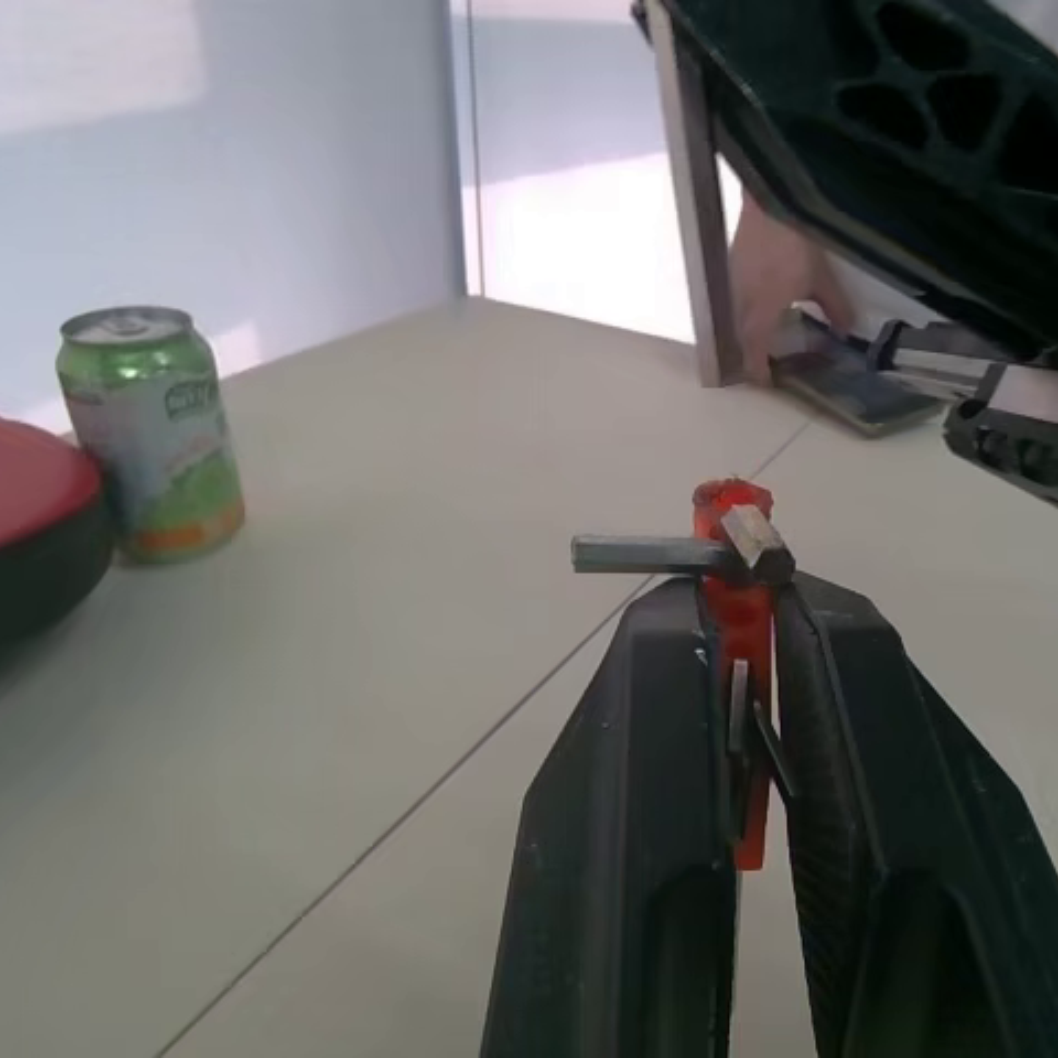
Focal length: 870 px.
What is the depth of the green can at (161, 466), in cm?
42.1
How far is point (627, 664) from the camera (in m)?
0.073
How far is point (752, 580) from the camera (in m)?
0.092
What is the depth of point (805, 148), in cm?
7.6
